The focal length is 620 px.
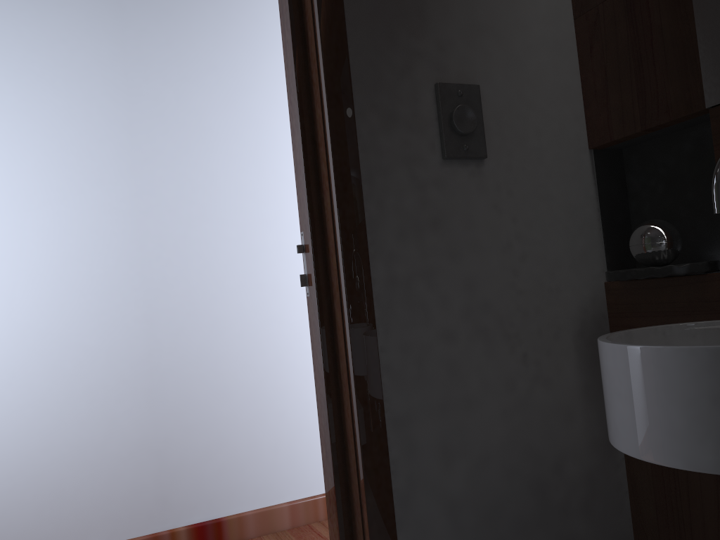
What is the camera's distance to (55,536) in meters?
2.36

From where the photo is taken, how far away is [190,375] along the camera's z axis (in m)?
2.61

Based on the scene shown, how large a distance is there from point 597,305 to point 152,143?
1940mm

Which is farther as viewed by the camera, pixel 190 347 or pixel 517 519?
pixel 190 347

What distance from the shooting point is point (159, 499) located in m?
2.52

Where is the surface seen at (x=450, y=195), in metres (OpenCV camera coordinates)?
(0.19, -0.16, 1.32)

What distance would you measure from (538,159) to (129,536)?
6.99ft

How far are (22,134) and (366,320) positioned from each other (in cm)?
190

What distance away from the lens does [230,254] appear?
272 centimetres

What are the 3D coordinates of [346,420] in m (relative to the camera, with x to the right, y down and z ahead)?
(-0.03, 0.30, 1.24)

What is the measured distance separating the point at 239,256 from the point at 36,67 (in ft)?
3.57

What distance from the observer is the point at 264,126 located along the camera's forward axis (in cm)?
283

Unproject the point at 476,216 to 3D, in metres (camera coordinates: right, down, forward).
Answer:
(0.25, -0.12, 1.35)

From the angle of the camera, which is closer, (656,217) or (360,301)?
(360,301)

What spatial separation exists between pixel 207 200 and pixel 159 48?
26.6 inches

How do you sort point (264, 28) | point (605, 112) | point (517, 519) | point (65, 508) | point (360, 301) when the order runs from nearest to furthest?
point (360, 301) < point (517, 519) < point (605, 112) < point (65, 508) < point (264, 28)

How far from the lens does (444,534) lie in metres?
1.25

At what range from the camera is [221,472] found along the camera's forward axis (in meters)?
2.63

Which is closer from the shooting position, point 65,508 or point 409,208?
point 409,208

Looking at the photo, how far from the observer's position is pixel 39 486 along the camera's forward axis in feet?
7.73

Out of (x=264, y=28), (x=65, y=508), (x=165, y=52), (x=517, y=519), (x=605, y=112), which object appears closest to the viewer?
(x=517, y=519)

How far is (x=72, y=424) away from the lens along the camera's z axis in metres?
2.42

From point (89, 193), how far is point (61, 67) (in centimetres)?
52
